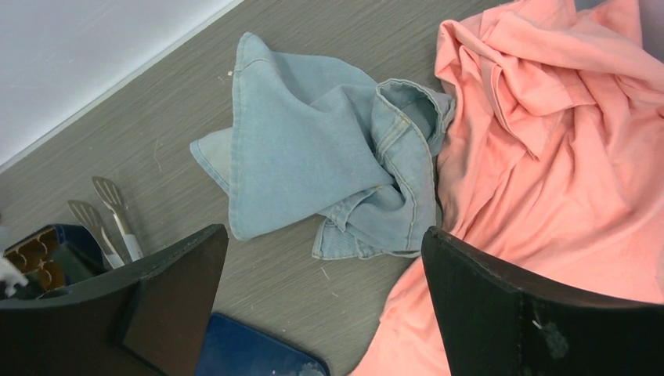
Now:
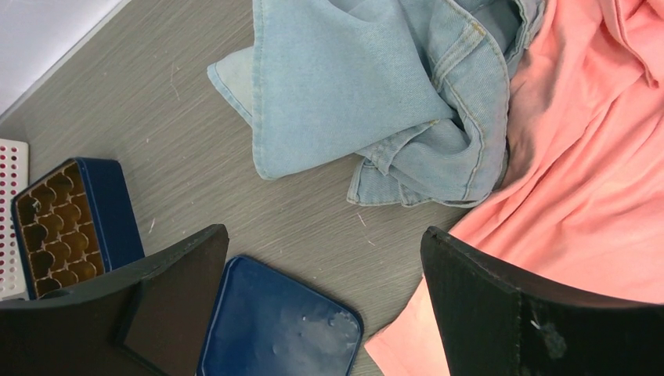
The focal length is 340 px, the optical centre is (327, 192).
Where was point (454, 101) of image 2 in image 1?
[392, 171]
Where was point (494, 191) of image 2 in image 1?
hidden
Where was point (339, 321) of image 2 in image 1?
[307, 372]
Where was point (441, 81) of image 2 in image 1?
[382, 156]
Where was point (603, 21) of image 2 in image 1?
[494, 115]
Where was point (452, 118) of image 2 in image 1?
[392, 184]
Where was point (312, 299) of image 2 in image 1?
[281, 352]
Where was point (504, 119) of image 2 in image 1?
[431, 184]
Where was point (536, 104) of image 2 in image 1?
[457, 173]
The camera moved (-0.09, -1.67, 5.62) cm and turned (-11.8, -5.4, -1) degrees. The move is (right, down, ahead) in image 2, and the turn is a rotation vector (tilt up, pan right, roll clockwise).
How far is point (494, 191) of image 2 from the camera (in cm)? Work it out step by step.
Same point in image 1: hidden, so can't triangulate
Depth ≈ 29.4 cm
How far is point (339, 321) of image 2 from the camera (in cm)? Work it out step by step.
Same point in image 1: (307, 372)
Lens distortion: small
Corrected for the turn = (307, 372) rotated by (11.8, 5.4, 1) degrees = (337, 290)
Disparity in y = 290 − 321 = -31 px
Pixels from centre = 290 − 192 = 98 px
Depth = (focal length × move down − pixels from centre × move ahead) ÷ disparity = (340 × (-1.67) − 98 × 5.62) ÷ (-31) = (-567.8 − 550.76) ÷ (-31) = -1118.56 ÷ (-31) = 36.1 cm
